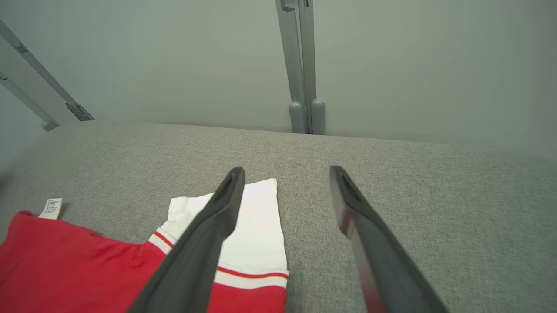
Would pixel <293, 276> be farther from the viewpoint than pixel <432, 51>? No
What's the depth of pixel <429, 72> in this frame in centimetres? 41.0 cm
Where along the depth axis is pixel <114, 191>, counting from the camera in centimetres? 29.2 cm
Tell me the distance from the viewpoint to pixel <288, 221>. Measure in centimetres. 22.7 cm
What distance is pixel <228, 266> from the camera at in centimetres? 20.3 cm
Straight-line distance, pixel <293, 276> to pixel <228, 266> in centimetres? 6.3 cm
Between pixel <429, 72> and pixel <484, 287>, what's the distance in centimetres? 38.6 cm
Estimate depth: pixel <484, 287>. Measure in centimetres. 16.6 cm
